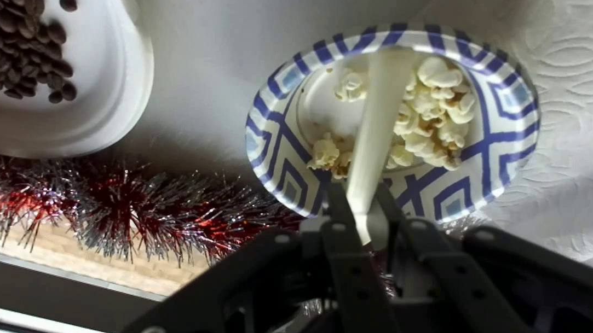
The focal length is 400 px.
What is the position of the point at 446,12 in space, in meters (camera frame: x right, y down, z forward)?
(0.070, -0.072, 0.190)

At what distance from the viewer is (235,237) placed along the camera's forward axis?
294 mm

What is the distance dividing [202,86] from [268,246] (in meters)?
0.149

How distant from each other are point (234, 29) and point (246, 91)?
40 millimetres

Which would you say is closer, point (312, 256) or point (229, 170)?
point (312, 256)

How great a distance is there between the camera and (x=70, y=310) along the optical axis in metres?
0.417

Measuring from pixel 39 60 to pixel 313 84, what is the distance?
15.7 cm

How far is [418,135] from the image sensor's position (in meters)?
0.230

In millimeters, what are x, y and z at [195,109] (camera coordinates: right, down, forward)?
(-64, -36, 251)

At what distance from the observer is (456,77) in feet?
0.655

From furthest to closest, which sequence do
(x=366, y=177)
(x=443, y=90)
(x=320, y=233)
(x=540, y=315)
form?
(x=443, y=90)
(x=366, y=177)
(x=320, y=233)
(x=540, y=315)

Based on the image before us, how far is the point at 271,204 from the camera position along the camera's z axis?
0.977 ft

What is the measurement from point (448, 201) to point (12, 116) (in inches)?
11.12

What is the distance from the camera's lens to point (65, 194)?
0.272 m

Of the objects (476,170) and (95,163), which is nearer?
(476,170)

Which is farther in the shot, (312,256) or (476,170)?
(476,170)

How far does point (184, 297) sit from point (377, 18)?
0.158 meters

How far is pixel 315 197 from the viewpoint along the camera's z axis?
248mm

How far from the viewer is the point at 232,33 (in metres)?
0.208

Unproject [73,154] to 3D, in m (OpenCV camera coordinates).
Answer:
(-0.148, -0.008, 0.264)

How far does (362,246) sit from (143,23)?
0.151 metres

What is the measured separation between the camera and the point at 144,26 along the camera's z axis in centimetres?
19.2

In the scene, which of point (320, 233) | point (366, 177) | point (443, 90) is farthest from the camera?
point (443, 90)
